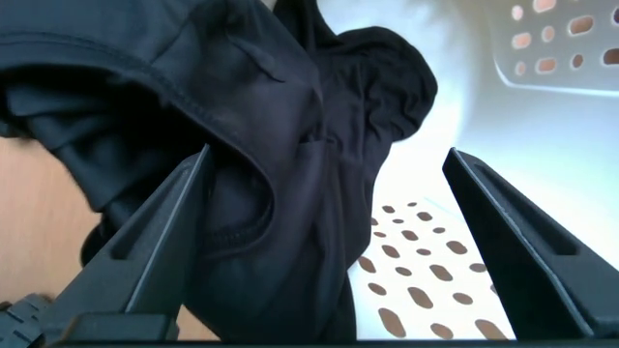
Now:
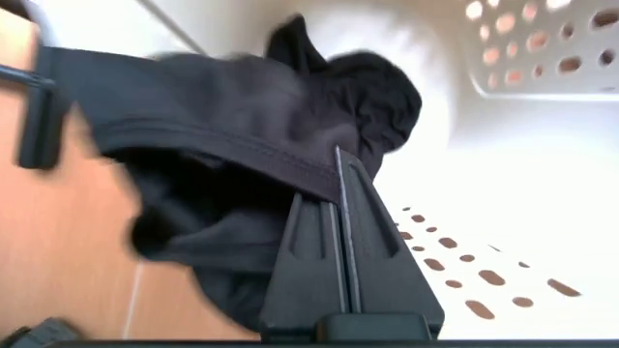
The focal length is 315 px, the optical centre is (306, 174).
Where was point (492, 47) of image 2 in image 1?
[524, 31]
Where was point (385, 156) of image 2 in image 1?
[393, 145]
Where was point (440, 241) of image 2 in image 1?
[448, 244]
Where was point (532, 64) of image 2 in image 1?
[571, 52]
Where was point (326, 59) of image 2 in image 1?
[336, 33]
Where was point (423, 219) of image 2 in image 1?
[430, 218]
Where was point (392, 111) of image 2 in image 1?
[404, 96]
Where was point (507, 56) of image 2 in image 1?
[541, 41]
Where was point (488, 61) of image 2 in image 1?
[518, 46]
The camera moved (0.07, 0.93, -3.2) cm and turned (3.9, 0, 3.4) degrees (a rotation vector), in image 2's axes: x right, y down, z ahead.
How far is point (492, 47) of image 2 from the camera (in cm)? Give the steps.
Same point in image 1: (524, 31)
Lens distortion: small
With the camera's turn undone = (524, 31) rotated by (-3.9, 0, -3.4) degrees = (510, 44)
Parallax in x = 510 − 492 = 18 px
Pixels from centre = 510 − 306 = 204 px
Depth = (focal length × move right − pixels from centre × move ahead) / parallax = (315 × 0.07 − 204 × (-3.2)) / 18 = (22.05 − (-652.8)) / 18 = 674.85 / 18 = 37.5 cm
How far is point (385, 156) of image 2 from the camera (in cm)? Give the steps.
Same point in image 1: (393, 145)
Lens distortion: small
With the camera's turn undone = (393, 145) rotated by (-3.9, 0, -3.4) degrees = (391, 161)
Parallax in x = 391 − 385 = 6 px, too small to triangulate
Depth ≈ 48.1 cm
